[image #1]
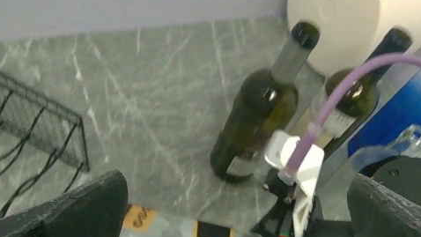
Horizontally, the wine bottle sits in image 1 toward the right.
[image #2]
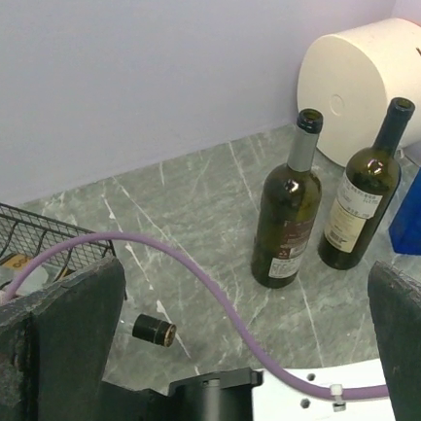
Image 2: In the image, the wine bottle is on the right.
